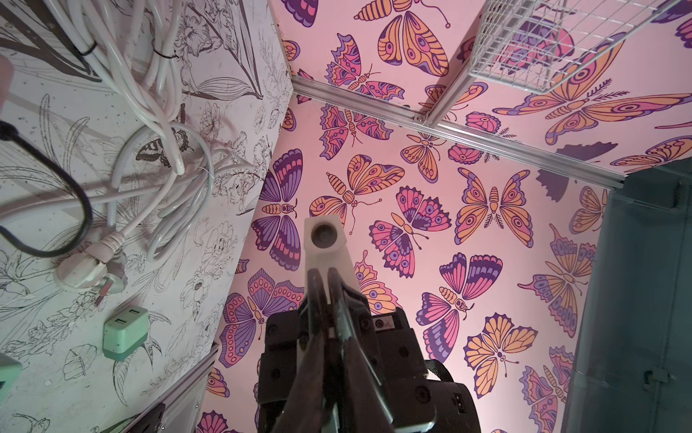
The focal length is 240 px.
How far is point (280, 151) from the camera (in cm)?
71.4
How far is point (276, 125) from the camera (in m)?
0.634
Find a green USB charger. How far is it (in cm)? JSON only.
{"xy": [126, 329], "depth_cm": 29.2}
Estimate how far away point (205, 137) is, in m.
0.376
